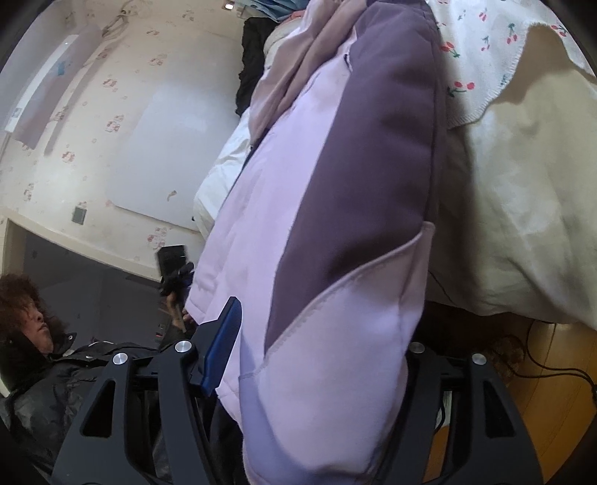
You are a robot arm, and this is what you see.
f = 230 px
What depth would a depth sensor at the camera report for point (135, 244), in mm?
908 millimetres.
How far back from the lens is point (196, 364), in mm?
71 millimetres.
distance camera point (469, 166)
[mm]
86 millimetres.
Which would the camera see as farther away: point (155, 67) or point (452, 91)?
Point (155, 67).
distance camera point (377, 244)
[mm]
72 millimetres.
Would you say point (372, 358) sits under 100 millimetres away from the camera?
Yes.
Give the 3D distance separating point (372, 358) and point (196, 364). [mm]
61 millimetres.
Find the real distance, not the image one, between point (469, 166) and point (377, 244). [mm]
71 millimetres.
